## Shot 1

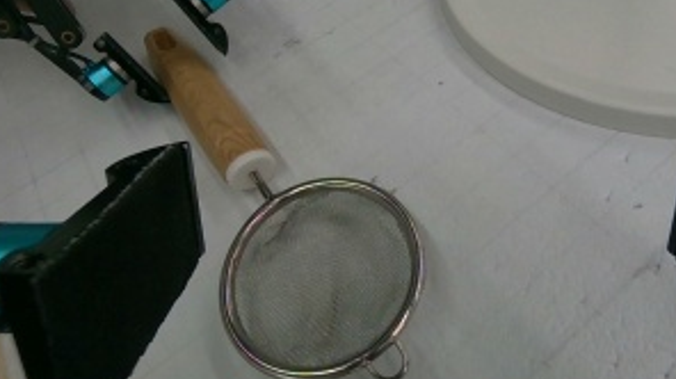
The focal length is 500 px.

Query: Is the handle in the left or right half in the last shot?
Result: Left
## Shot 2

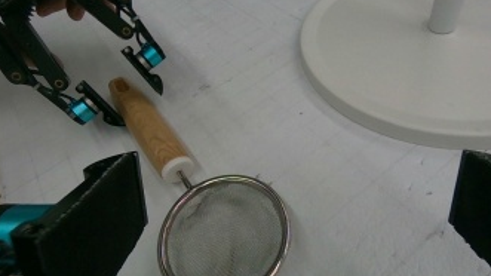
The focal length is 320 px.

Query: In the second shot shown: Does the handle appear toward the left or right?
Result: Left
